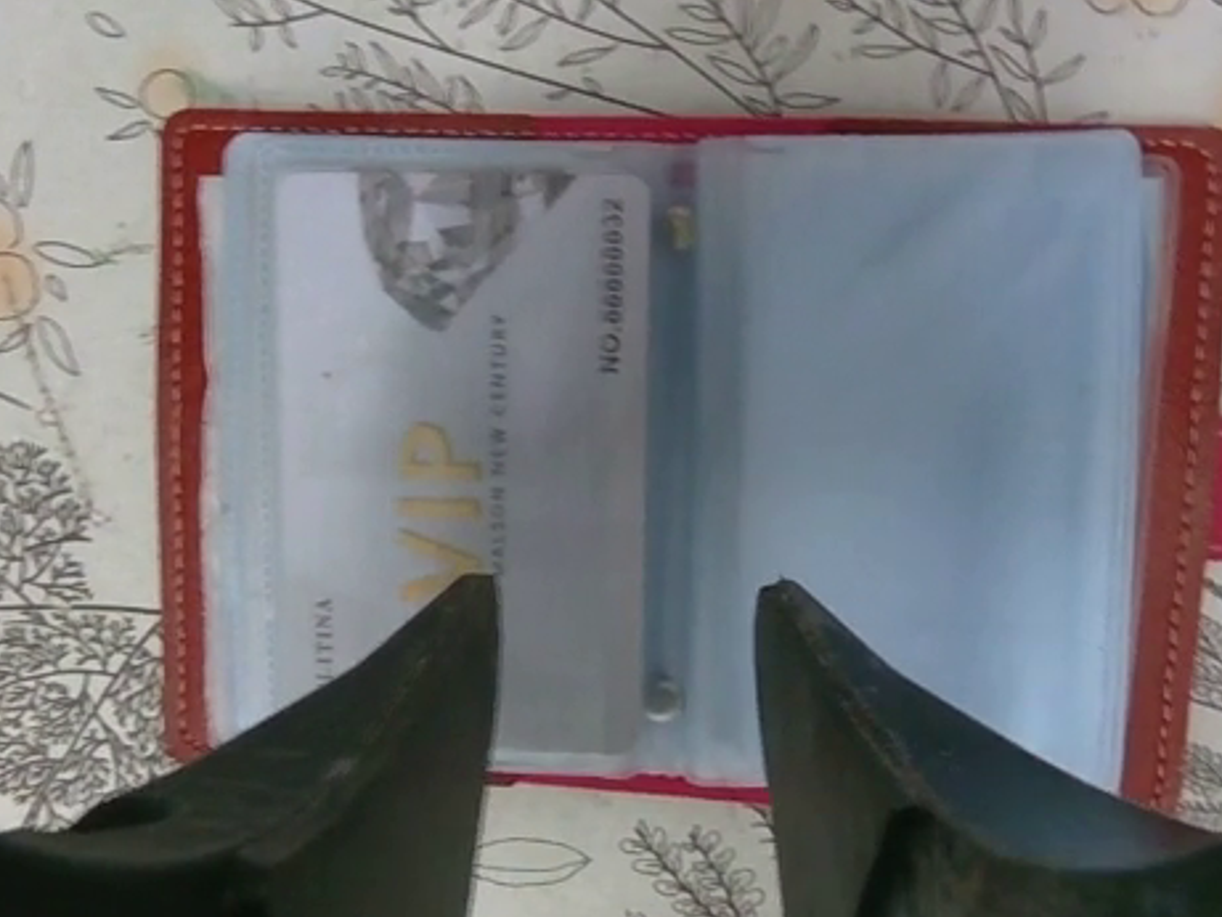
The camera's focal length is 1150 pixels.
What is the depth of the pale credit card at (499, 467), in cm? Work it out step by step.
Actual size ≈ 5.4 cm
Edge pixels: (279, 467), (642, 467)
Size in the image = 642 - 279 = 363 px
Depth = focal length × actual size / size in the image = 1150 × 5.4 / 363 = 17.1 cm
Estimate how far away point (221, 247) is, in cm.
17.0
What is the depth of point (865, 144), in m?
0.158
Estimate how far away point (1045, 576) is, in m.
0.162
